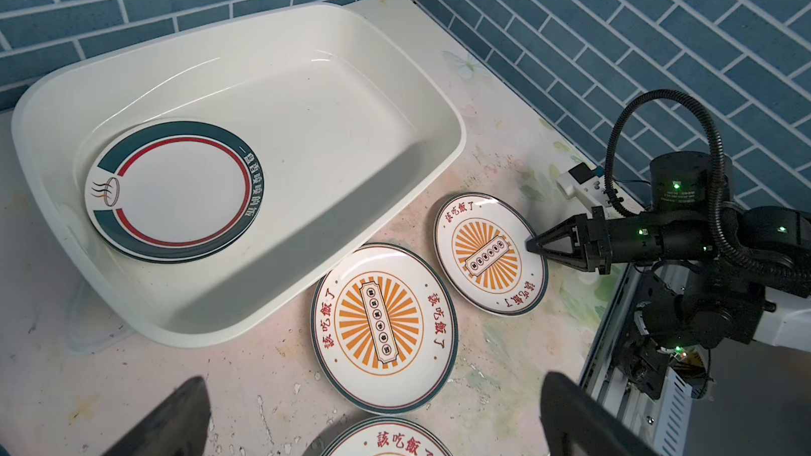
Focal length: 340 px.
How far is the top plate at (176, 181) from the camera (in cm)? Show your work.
Real span ≈ 16.8 cm
Edge pixels: (174, 120), (174, 262)
Apparent span = 262 - 120 = 142 px
Depth = focal length · real span / apparent span = 340 · 16.8 / 142 = 40.2 cm
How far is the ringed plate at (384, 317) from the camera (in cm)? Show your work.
Real span ≈ 17.5 cm
Edge pixels: (330, 378), (441, 281)
Apparent span = √((441 - 330)² + (378 - 281)²) = 147 px
Depth = focal length · real span / apparent span = 340 · 17.5 / 147 = 40.5 cm
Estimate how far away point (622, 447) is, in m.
0.065
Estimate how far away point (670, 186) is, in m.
0.388
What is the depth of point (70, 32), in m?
0.414
